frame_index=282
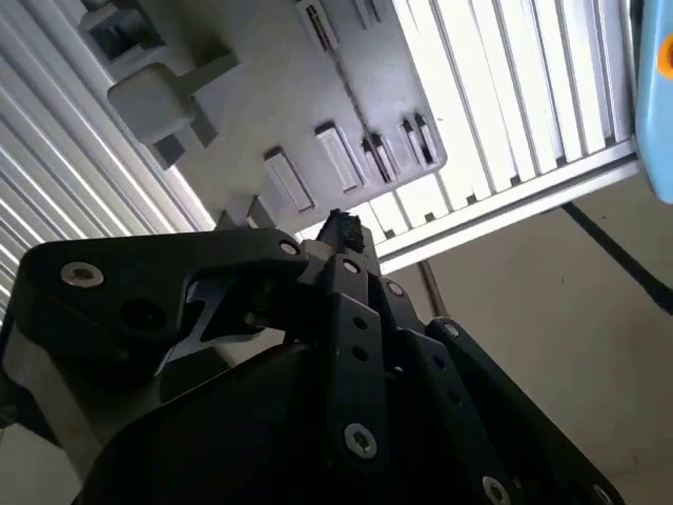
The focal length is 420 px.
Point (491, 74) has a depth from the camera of 0.315 metres.
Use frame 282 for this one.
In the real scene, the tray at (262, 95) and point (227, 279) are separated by 0.258 metres, point to point.
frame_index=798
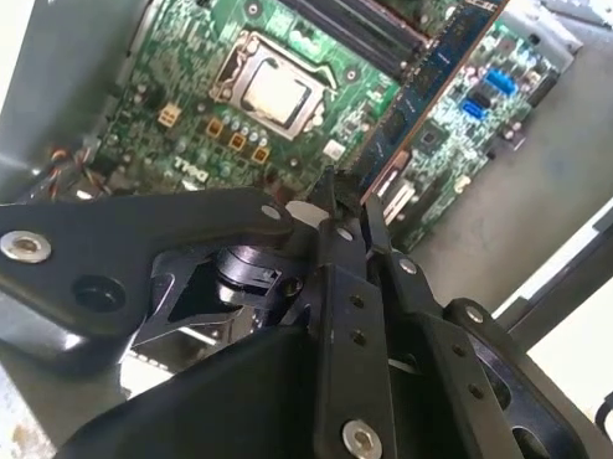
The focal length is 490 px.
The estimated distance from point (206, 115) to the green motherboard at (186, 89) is 0.022 metres.
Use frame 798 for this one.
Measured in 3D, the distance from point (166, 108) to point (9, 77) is 0.148 metres.
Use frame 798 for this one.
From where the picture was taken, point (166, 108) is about 0.341 metres away.
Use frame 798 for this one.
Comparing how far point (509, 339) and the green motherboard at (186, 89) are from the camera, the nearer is point (509, 339).
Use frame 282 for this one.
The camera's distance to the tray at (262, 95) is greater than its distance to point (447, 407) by 0.240 metres.
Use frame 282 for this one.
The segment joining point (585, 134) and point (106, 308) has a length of 0.381 metres.
